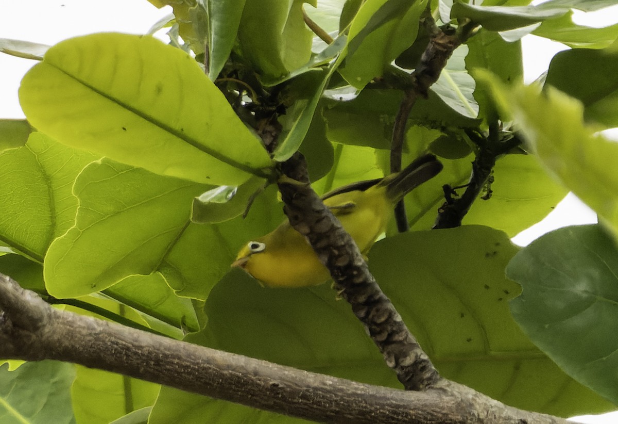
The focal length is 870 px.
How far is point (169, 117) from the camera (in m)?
0.348
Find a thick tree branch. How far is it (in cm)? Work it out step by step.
Position in the image: (355, 278)
Opposite edges: (282, 164), (425, 387)
Size in the image = sqrt((425 - 282)**2 + (387 - 164)**2) = 265 px
True size ~ 11.8 cm
Depth = focal length * true size / size in the image = 870 * 11.8 / 265 = 38.7 cm
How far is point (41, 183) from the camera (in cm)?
51.4
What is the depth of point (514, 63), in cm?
43.1
